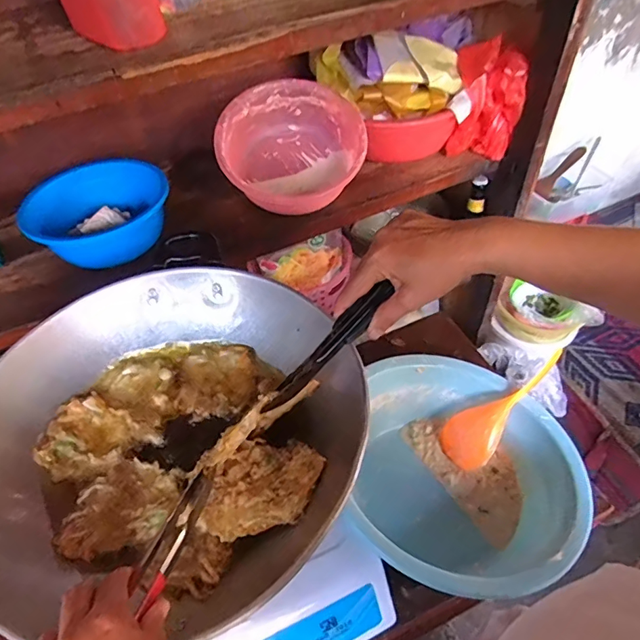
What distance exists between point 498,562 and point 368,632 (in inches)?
6.41

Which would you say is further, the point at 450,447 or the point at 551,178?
the point at 551,178

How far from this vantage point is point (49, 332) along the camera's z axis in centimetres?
53.3

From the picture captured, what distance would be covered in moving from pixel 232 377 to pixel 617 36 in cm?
152.7

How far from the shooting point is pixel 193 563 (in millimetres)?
408

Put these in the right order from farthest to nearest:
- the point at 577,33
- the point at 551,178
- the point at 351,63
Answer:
the point at 551,178 > the point at 351,63 > the point at 577,33

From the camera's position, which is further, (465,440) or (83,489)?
(465,440)

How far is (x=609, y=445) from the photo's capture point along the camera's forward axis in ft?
4.17

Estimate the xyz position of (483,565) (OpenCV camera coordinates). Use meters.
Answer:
(0.183, 0.276, 0.531)

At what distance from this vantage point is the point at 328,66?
87.9 centimetres

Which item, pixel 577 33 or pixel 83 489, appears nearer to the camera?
pixel 83 489

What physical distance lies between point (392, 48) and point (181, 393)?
693 mm

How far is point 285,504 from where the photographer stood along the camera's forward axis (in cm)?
42.0

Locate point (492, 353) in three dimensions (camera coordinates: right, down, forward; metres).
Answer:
(0.382, 0.076, 1.074)

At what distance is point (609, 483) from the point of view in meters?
1.21

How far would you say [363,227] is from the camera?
47.56 inches

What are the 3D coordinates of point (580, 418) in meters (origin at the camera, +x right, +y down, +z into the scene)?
(0.727, 0.277, 1.343)

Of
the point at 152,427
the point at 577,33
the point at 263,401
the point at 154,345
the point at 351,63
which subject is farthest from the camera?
the point at 351,63

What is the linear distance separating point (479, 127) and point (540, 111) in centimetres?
10.3

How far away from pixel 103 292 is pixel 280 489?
31.5 cm

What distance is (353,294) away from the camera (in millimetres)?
426

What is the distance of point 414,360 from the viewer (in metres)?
0.63

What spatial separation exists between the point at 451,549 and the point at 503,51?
2.461ft
